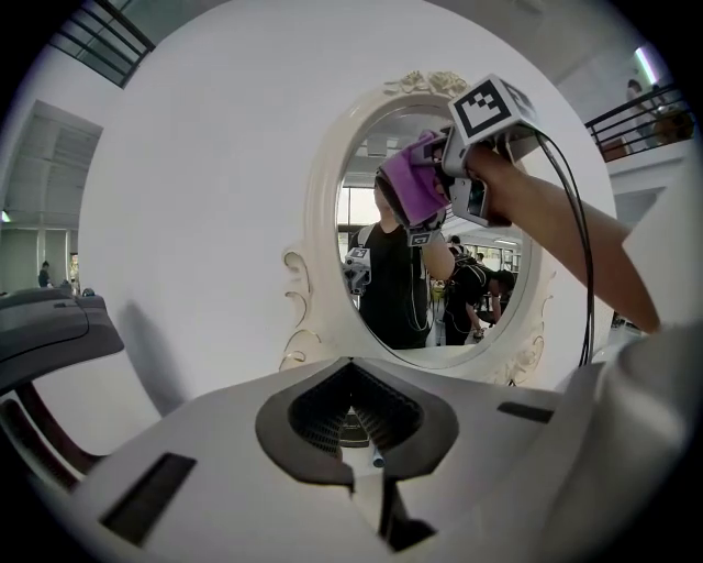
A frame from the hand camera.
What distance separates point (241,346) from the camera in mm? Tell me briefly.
About 268 mm from the camera.
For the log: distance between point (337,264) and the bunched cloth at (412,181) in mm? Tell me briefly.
188 mm
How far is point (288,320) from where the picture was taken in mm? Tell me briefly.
Around 258 mm.
